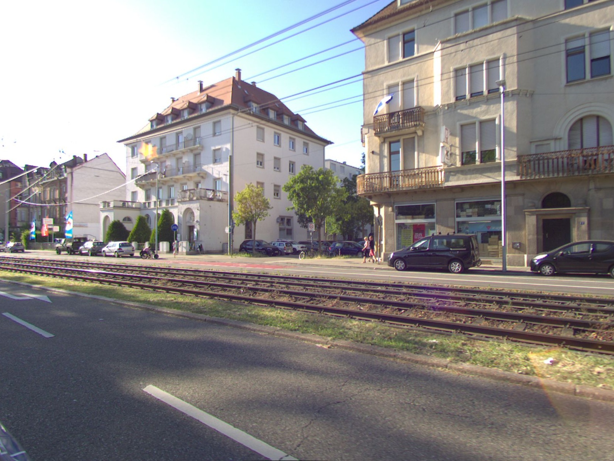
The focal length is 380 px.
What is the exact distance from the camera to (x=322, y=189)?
3051cm

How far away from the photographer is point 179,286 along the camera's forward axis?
12572 millimetres

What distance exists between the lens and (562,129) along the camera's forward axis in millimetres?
19949

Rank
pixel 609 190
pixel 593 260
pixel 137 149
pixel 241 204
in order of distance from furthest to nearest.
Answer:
pixel 137 149, pixel 241 204, pixel 609 190, pixel 593 260

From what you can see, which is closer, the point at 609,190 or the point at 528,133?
the point at 609,190

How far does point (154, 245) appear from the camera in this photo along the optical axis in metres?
41.6

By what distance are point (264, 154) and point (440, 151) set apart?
2876cm

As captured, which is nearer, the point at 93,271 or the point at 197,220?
the point at 93,271

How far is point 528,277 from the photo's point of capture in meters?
15.8

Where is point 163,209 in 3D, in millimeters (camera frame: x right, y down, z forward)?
(-19282, -2684, 50422)

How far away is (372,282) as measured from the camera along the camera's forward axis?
1308 centimetres

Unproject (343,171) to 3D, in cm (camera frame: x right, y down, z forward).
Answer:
(666, -1070, 7147)

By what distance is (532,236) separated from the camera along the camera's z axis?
66.9 ft

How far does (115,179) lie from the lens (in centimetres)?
7611

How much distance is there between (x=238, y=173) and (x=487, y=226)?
29.1 meters

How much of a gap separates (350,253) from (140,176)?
34271 millimetres

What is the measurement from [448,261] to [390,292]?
9579 mm

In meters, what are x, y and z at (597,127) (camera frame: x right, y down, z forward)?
(14.22, -4.91, 19.40)

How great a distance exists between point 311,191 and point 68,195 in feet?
194

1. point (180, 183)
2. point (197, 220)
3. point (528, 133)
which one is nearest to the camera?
point (528, 133)

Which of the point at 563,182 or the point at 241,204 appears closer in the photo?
the point at 563,182

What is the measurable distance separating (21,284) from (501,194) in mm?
22287

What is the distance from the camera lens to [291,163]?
173ft
